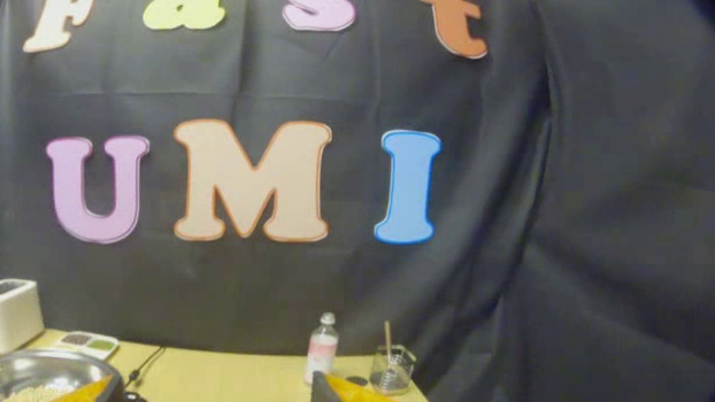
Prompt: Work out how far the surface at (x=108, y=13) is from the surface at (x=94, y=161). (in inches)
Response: About 18.4in.

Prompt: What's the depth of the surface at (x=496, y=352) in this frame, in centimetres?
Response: Maybe 100.7cm.

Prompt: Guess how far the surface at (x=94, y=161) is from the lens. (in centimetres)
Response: Roughly 70.2cm.

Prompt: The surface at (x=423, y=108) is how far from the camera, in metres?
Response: That's 0.927m.

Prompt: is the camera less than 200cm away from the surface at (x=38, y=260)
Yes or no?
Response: yes

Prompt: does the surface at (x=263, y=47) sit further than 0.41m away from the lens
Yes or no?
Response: yes

